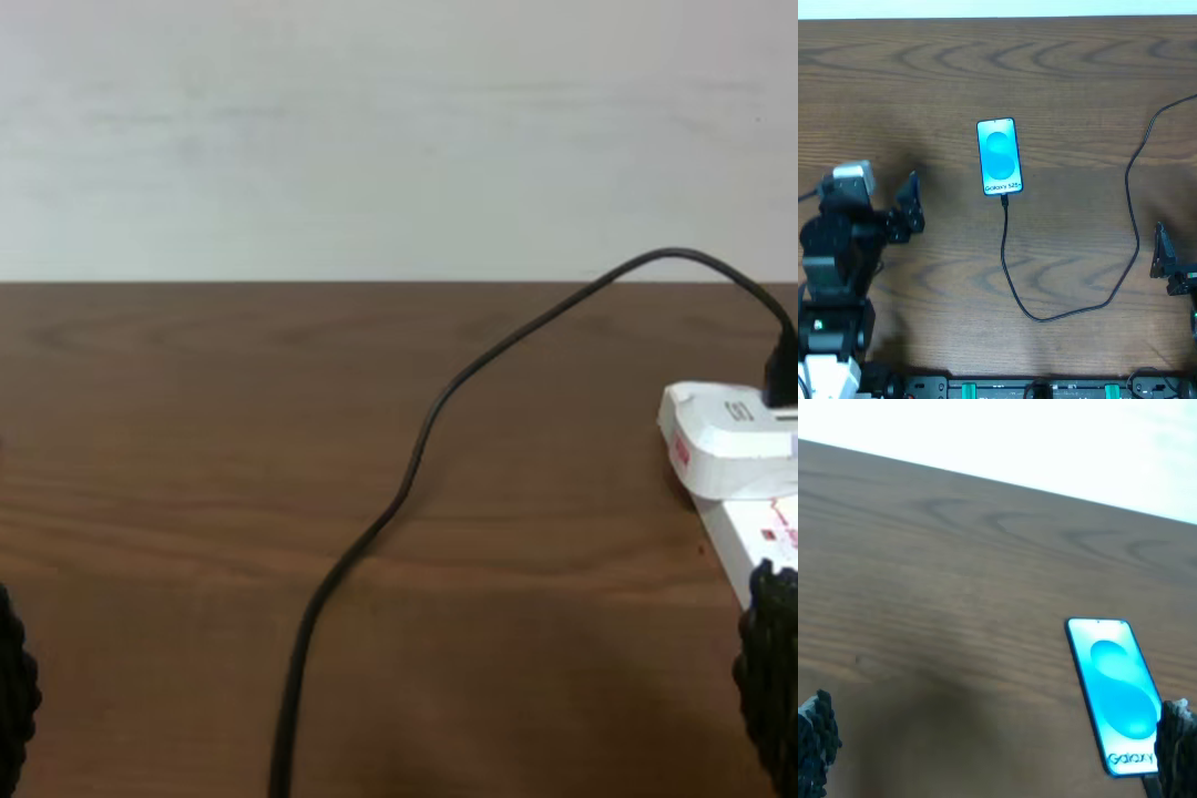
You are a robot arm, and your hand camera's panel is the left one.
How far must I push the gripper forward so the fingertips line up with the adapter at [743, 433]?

20.7 centimeters.

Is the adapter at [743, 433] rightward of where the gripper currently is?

Yes.

